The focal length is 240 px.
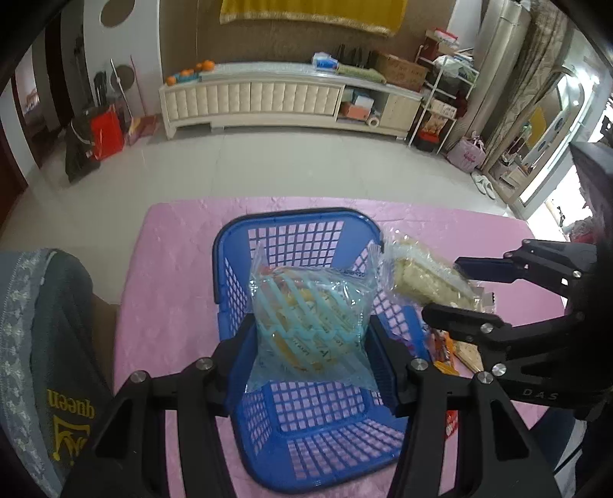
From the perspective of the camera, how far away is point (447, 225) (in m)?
0.440

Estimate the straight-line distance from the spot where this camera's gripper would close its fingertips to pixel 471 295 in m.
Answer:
0.111

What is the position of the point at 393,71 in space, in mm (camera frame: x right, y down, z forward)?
(536, -1188, 1093)

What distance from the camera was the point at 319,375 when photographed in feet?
0.339

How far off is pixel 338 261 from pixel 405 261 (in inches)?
6.18

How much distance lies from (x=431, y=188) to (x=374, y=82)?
2.516ft

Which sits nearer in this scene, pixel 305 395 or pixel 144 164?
pixel 305 395

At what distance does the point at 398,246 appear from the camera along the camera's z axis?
13.0cm

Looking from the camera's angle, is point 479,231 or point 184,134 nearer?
point 479,231

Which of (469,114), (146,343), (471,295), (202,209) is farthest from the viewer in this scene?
(469,114)

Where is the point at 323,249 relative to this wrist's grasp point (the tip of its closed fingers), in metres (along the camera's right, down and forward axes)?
(0.016, -0.043, 0.142)

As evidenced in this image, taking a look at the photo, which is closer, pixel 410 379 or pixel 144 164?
pixel 410 379

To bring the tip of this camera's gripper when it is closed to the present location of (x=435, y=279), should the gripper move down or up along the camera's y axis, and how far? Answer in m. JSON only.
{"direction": "up", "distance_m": 0.021}

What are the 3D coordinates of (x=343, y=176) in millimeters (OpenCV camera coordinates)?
(171, -419, 1170)

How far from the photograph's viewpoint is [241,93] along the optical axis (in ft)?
3.549

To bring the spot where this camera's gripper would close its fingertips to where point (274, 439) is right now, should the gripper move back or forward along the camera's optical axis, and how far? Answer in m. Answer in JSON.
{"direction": "forward", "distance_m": 0.058}

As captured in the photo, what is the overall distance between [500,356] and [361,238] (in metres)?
0.197

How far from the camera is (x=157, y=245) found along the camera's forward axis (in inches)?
12.23

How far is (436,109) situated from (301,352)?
5.770ft

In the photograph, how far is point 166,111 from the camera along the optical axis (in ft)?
3.406

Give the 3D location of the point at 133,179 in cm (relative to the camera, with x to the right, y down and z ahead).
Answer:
(-97.5, -42.2, 97.6)

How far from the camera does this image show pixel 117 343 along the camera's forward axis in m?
0.218

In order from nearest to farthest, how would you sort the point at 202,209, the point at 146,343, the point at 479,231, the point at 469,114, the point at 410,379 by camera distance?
the point at 410,379 → the point at 146,343 → the point at 202,209 → the point at 479,231 → the point at 469,114

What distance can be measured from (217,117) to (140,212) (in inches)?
29.50

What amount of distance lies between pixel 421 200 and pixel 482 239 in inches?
32.21

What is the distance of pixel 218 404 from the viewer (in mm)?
58

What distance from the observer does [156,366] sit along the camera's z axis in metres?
0.219
